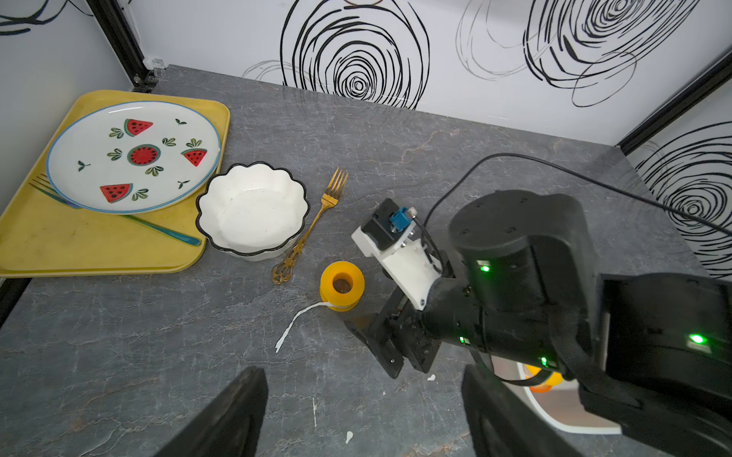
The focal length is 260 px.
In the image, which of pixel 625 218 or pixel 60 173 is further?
pixel 625 218

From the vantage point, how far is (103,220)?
333 mm

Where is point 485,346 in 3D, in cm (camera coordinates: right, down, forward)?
(9.6, 8.5, 20.2)

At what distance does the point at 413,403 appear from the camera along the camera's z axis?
1.002 feet

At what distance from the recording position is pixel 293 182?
377 millimetres

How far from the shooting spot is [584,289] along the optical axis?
13.4 cm

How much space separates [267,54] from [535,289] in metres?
0.597

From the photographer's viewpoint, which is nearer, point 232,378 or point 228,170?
point 232,378

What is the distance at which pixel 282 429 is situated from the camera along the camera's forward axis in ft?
0.884

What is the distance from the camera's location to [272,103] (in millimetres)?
509

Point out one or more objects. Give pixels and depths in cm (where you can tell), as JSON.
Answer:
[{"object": "white scalloped bowl", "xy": [253, 210], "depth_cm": 37.5}, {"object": "gold fork", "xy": [313, 225], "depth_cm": 38.9}, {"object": "yellow tray", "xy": [39, 245]}, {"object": "watermelon plate", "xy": [134, 157], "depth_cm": 37.7}]

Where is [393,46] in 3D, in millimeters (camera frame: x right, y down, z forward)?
(61, -350, 518)

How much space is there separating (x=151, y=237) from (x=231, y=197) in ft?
0.353

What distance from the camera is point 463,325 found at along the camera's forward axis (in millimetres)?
209

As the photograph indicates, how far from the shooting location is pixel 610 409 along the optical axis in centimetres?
13.9

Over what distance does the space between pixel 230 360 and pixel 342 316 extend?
0.136 m

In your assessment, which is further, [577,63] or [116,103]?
[577,63]

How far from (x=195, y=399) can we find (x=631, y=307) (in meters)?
0.376
